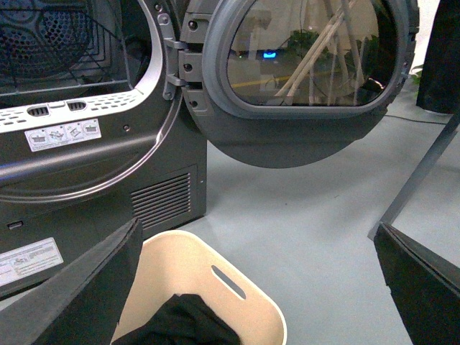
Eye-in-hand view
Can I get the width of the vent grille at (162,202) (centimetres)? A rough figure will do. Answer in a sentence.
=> The estimated width of the vent grille at (162,202) is 15 centimetres.
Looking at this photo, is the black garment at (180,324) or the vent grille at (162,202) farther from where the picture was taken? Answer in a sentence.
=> Of the black garment at (180,324) and the vent grille at (162,202), the one with the larger depth is the vent grille.
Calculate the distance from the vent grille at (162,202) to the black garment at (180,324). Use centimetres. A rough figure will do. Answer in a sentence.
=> The real-world distance between the vent grille at (162,202) and the black garment at (180,324) is approximately 32 centimetres.
